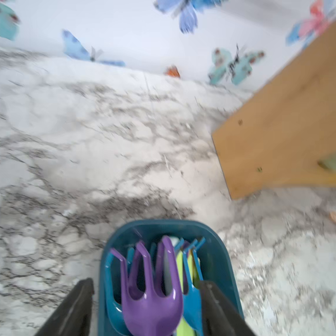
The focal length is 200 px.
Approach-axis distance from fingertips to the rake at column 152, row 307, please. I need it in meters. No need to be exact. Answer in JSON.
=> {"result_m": 0.06}
